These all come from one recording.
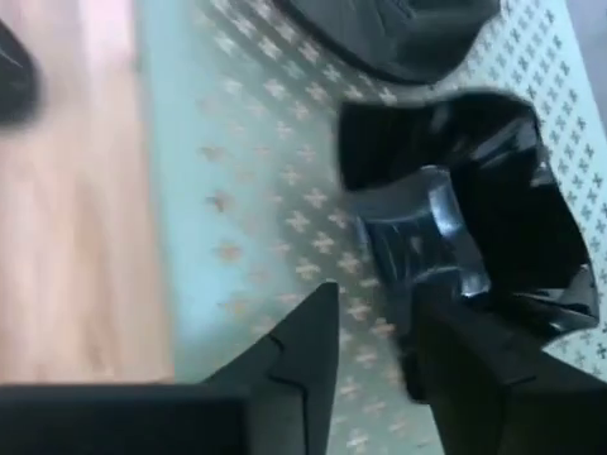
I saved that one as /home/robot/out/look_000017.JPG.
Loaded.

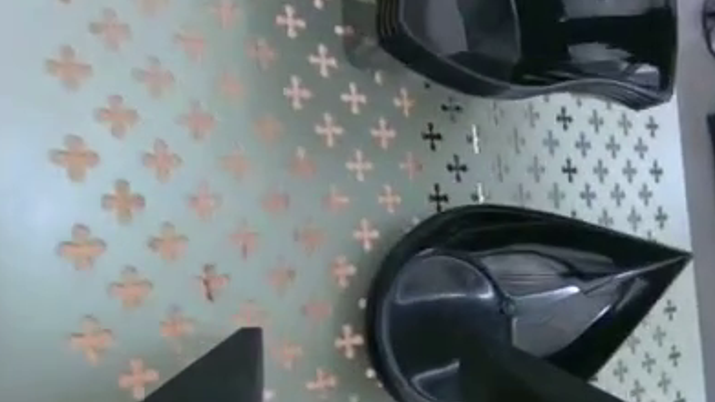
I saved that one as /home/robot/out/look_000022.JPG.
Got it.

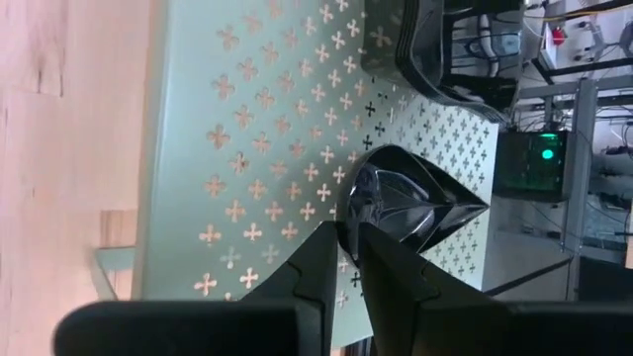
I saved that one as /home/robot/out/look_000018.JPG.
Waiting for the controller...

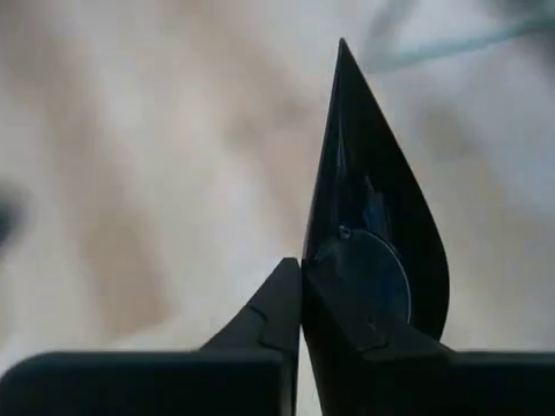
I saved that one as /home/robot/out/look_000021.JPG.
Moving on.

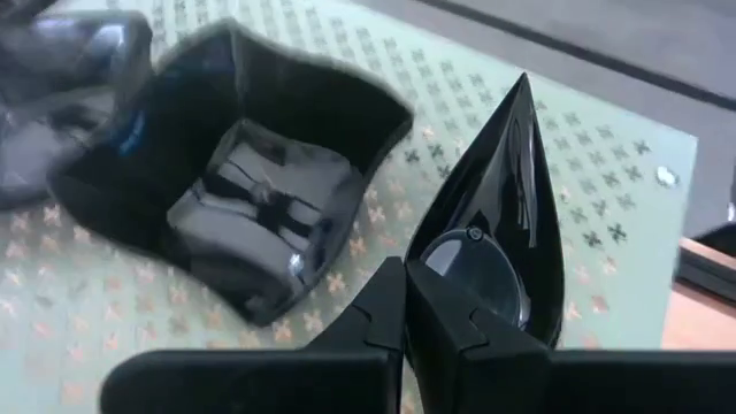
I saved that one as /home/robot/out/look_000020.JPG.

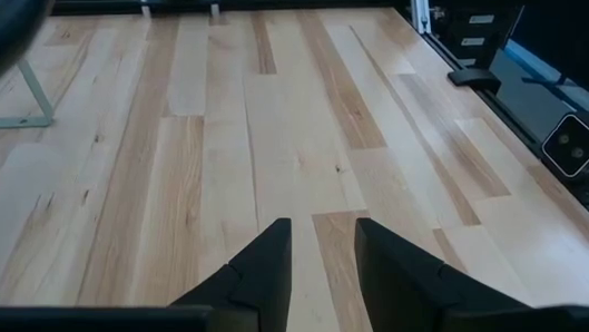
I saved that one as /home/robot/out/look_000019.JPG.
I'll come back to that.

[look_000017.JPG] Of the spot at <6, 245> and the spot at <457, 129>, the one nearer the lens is the spot at <457, 129>.
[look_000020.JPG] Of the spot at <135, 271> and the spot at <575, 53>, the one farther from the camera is the spot at <575, 53>.
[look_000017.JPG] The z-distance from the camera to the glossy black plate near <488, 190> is 117 mm.
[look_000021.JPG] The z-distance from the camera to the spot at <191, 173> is 263 mm.
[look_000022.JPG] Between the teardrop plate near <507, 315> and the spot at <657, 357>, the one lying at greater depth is the spot at <657, 357>.
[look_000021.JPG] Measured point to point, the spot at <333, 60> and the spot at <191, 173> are 164 mm apart.
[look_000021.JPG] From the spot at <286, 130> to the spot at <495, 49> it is 236 mm.
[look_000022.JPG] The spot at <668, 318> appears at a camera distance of 211 mm.
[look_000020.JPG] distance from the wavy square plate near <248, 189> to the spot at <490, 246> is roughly 91 mm
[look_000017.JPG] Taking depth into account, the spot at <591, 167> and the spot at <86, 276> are 284 mm apart.
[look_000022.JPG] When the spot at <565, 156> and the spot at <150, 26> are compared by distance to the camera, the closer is the spot at <150, 26>.
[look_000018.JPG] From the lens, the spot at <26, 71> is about 185 mm away.
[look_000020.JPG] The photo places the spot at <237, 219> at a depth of 138 mm.
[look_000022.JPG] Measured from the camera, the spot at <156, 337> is 106 mm away.
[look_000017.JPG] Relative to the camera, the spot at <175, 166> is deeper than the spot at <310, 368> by 61 mm.
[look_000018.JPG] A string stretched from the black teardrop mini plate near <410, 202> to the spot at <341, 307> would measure 57 mm.
